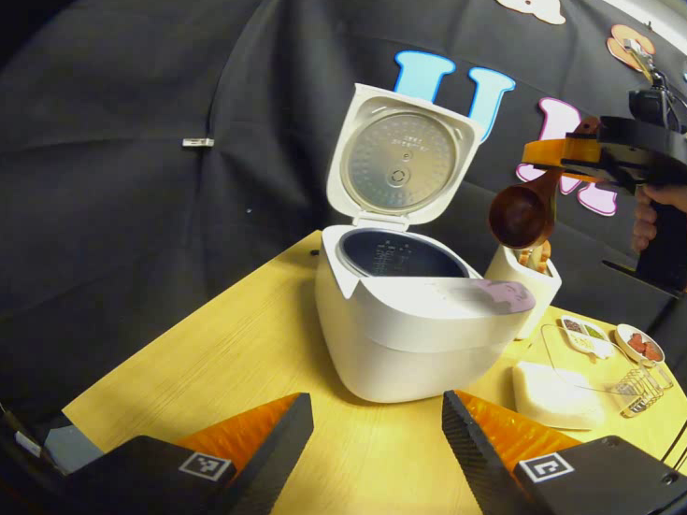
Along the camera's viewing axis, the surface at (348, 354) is 30 cm out.
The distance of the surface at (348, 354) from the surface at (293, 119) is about 72 cm.
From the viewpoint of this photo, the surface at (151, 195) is 67 cm away.
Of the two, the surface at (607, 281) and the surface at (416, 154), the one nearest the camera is the surface at (416, 154).
